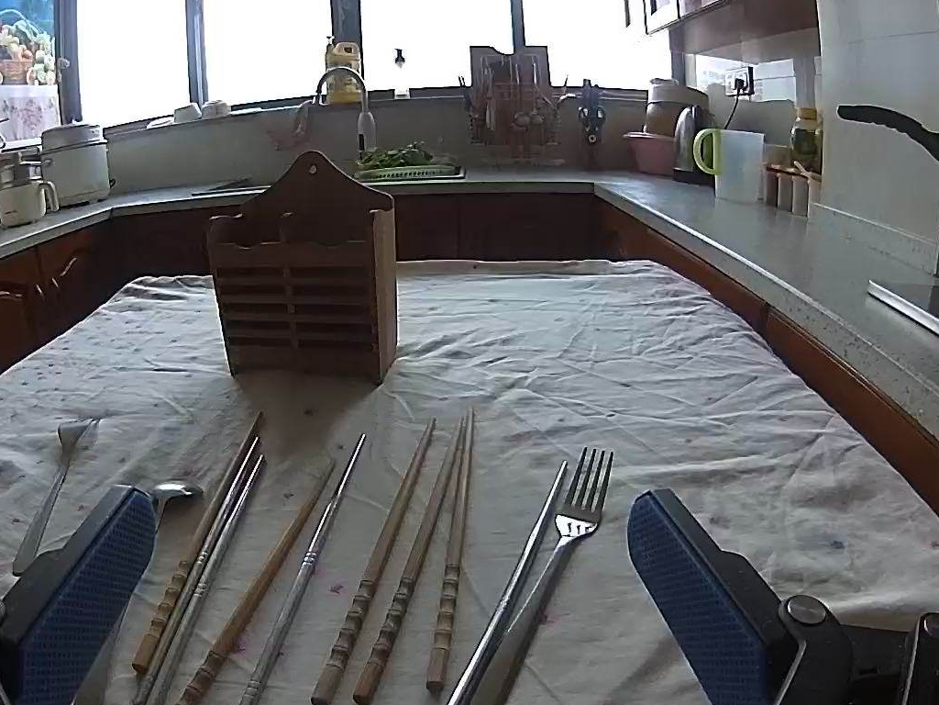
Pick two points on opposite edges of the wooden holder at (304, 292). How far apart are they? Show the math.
Physical size ≈ 19.0 cm
Edge pixels: (299, 156), (303, 372)
Size in pixels = √((303 - 299)² + (372 - 156)²) = 216 px
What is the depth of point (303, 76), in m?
2.11
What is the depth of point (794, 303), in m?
0.45
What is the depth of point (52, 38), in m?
2.00
